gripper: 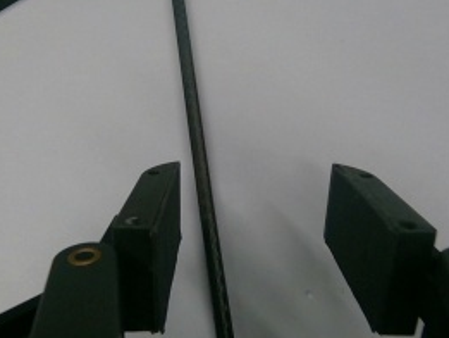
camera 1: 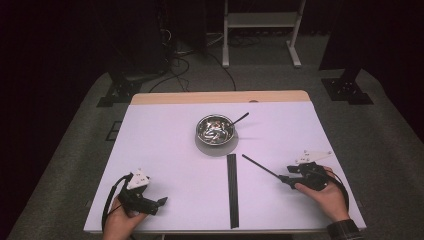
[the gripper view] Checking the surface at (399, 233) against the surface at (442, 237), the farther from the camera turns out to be the surface at (442, 237).
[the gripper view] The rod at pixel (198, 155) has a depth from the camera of 134 mm.
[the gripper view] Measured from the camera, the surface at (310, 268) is 119 mm away.
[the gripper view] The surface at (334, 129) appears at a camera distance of 139 mm.
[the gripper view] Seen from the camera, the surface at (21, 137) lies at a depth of 140 mm.
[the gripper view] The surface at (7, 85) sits 150 mm from the camera.
